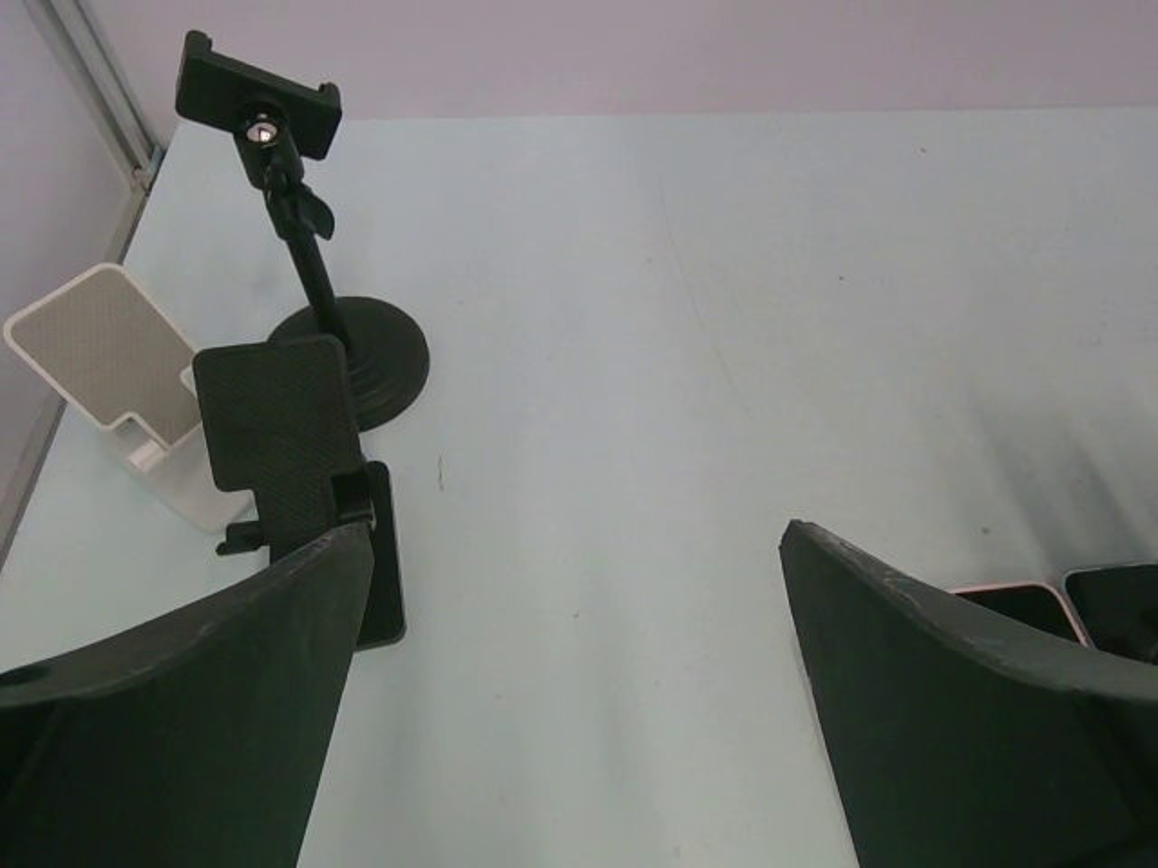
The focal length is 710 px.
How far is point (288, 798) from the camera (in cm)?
10.8
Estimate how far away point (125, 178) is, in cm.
62.9
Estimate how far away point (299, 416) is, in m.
0.336
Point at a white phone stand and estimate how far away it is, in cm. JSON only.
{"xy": [98, 342], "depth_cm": 36.4}
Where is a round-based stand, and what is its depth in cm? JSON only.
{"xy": [388, 362], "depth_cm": 47.1}
